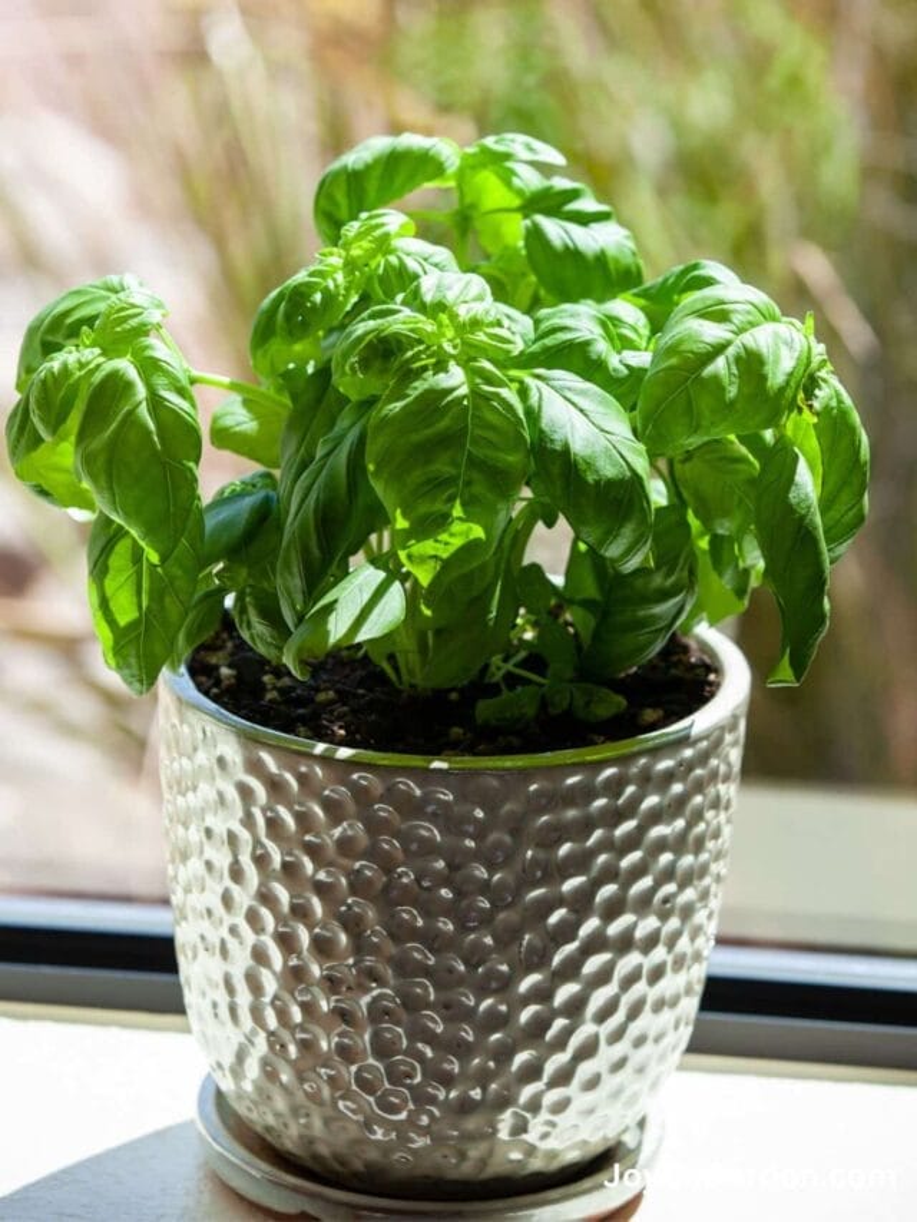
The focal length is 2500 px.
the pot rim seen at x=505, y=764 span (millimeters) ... 153
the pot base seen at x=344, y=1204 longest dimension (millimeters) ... 125
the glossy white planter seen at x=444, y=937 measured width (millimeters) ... 143
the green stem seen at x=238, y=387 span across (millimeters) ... 3
